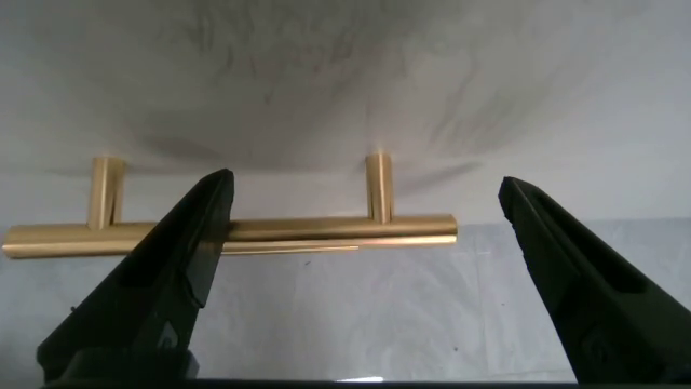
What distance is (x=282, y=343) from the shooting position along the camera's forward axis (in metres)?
0.493

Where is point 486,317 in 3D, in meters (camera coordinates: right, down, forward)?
(0.214, 0.188, 0.531)

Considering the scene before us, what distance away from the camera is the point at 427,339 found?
0.514 metres

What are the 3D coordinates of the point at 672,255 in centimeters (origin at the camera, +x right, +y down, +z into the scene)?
(55.3, 10.6, 59.3)

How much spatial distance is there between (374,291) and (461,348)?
153 millimetres

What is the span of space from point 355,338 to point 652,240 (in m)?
0.529

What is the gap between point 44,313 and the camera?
0.475 metres

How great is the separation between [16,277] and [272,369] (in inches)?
14.73

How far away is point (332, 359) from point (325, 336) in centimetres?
3.2

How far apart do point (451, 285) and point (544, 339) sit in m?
0.164

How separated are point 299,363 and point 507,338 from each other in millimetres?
311

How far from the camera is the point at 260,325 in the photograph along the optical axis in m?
0.495

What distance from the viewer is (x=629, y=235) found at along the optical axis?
0.591 meters

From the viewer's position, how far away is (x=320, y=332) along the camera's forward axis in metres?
0.501

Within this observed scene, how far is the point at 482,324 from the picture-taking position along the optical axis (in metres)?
0.528

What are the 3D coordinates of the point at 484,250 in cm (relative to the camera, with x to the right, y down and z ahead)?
(22.0, 9.0, 55.5)

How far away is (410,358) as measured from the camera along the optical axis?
1.661 ft

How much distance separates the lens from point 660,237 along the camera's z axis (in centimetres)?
59.6
